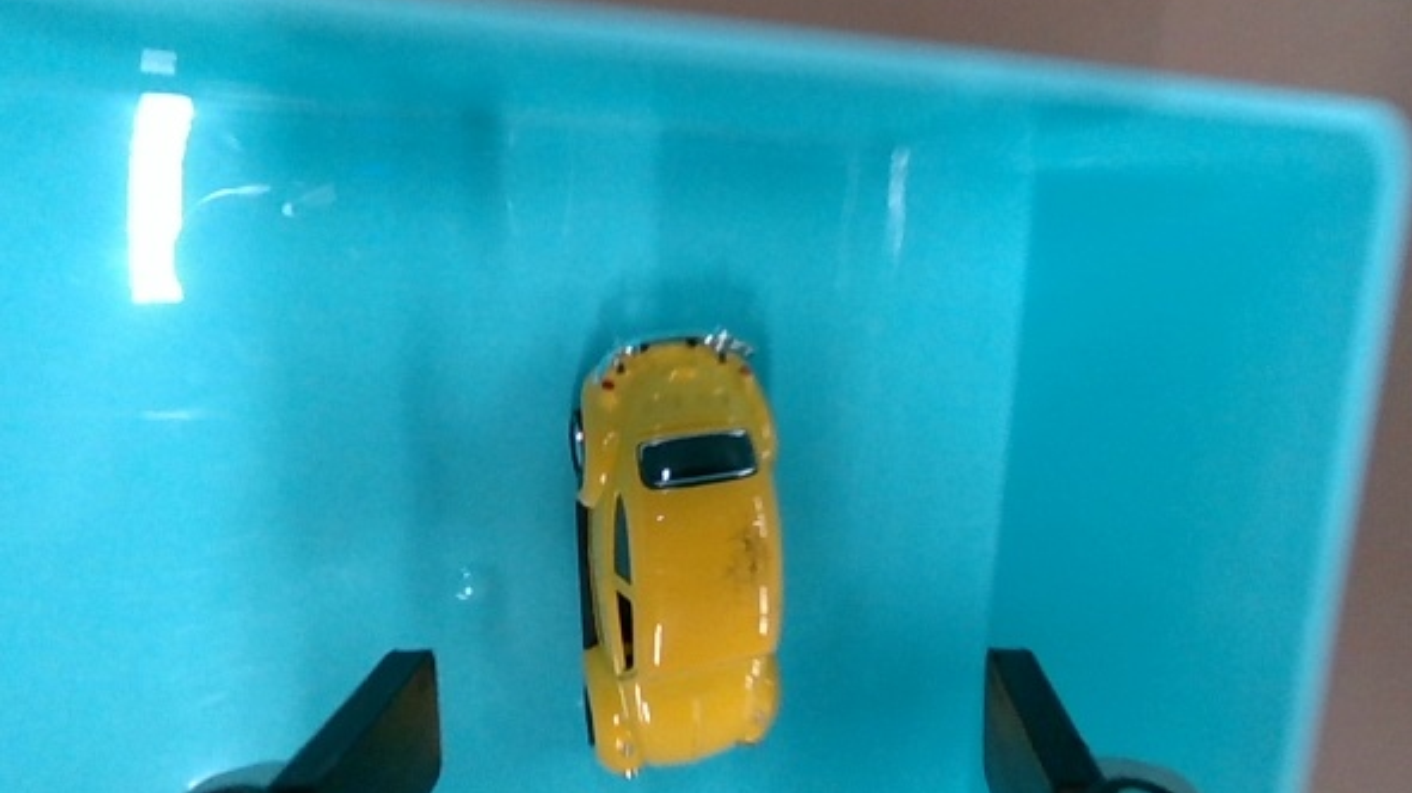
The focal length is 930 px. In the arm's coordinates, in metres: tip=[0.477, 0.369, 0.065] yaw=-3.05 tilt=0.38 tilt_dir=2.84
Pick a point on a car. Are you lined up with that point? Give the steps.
Car: at (682, 581)
Going straight down, the gripper lands at: (670, 586)
Offset right in the image ≈ 0.003 m
Offset up in the image ≈ 0.001 m
Image right, in the arm's axes = (cos(yaw), sin(yaw)) = (cos(-3.05), sin(-3.05)) = (-0.996, -0.091)
Image up, in the arm's axes = (-sin(yaw), cos(yaw)) = (0.091, -0.996)
Move = offset right × image right + offset up × image up = 0.003 × (-0.996, -0.091) + 0.001 × (0.091, -0.996) = (-0.003, -0.001) m
Target = tip + move = (0.477, 0.369) + (-0.003, -0.001) = (0.474, 0.368) m
Distance to move = √((-0.003)² + (-0.001)²) = 0.003 m
Lined up (within 0.02 m)? 0.003 < 0.02, so yes
